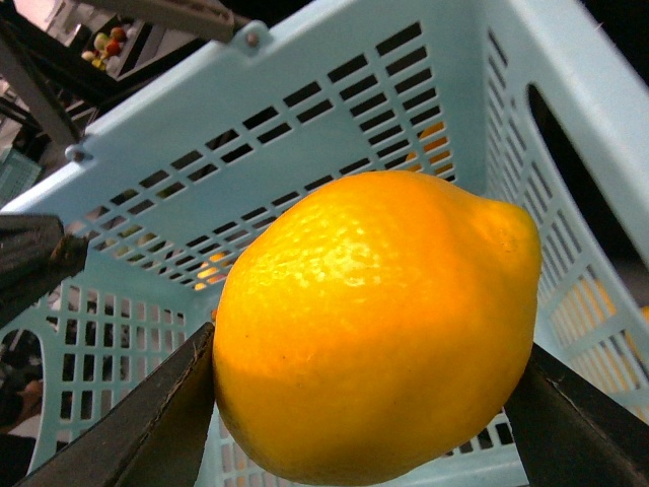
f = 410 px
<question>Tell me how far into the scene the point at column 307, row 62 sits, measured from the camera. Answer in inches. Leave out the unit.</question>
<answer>8.4</answer>
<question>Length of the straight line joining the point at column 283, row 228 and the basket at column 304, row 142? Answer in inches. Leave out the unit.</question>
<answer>7.4</answer>
